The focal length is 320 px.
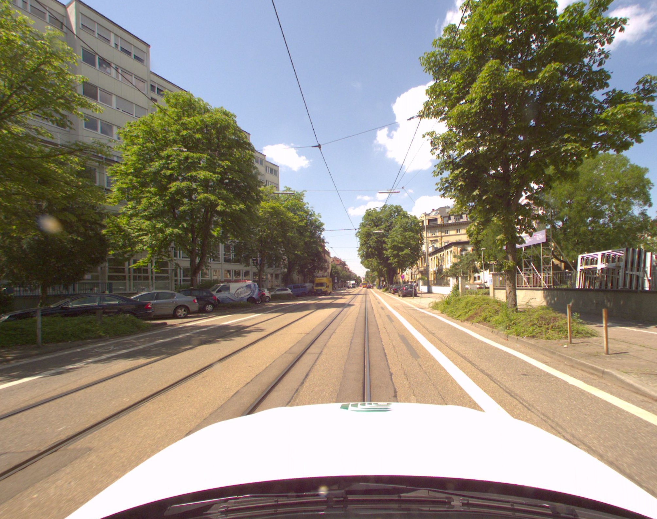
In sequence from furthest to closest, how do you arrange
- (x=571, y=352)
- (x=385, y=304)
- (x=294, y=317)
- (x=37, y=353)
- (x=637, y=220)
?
1. (x=637, y=220)
2. (x=385, y=304)
3. (x=294, y=317)
4. (x=37, y=353)
5. (x=571, y=352)

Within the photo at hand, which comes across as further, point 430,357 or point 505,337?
point 505,337

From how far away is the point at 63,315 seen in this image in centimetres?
1213

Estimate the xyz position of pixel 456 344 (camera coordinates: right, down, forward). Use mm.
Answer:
(3204, 2085, 7477)

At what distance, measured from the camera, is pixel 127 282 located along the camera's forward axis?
2839 cm

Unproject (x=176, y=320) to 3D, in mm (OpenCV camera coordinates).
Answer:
(-7388, 3007, 16394)

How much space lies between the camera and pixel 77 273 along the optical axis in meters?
18.1

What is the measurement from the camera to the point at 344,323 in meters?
12.2

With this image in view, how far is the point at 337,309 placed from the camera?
744 inches

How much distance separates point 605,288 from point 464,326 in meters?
7.28

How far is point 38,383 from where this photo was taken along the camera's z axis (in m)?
5.80

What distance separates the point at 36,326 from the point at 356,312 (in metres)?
12.0

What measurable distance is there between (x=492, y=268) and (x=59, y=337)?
48333 millimetres

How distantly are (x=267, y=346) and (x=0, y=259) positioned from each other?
15266 mm

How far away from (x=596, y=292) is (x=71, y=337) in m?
18.2

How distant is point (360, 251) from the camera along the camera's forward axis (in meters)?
66.7

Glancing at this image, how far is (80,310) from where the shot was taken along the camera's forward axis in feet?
42.0

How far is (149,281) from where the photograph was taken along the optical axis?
98.0 feet

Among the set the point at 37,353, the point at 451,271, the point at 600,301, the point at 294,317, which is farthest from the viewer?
the point at 451,271

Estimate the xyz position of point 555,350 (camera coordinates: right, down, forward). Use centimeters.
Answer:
(490, 192, 622)

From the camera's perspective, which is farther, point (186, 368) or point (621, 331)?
point (621, 331)

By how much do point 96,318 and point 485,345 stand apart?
12353mm

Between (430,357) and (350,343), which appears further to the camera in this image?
(350,343)
